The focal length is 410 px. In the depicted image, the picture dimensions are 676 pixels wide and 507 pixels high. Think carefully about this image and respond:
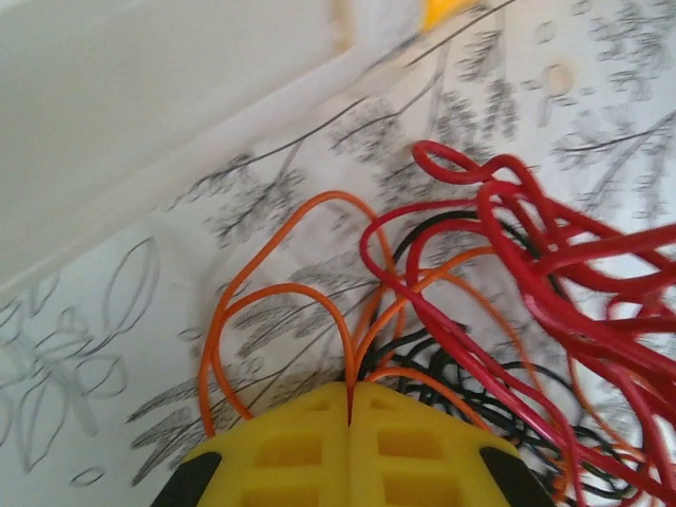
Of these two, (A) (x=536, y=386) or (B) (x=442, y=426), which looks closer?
(B) (x=442, y=426)

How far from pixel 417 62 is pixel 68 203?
8.6cm

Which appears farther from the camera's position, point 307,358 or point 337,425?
point 307,358

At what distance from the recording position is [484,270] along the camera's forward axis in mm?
112

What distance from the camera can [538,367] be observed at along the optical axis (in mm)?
118

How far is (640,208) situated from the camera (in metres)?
0.129

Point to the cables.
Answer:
(560, 285)

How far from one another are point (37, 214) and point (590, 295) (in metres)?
0.143

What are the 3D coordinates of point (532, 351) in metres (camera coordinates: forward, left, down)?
(0.118, -0.055, 0.028)

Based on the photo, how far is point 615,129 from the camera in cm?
12.5

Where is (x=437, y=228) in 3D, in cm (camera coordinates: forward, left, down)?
(10.4, -2.4, -0.6)

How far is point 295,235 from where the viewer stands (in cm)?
9.5

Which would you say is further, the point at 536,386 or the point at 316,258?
the point at 536,386

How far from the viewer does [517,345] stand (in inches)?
4.56

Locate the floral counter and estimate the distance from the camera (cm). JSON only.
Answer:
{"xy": [95, 349], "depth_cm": 8.3}

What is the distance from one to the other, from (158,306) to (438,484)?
0.064 metres

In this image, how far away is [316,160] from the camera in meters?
0.096

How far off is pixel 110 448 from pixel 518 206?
0.106 meters

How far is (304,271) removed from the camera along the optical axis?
96 mm

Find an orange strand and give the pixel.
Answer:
[276,288]
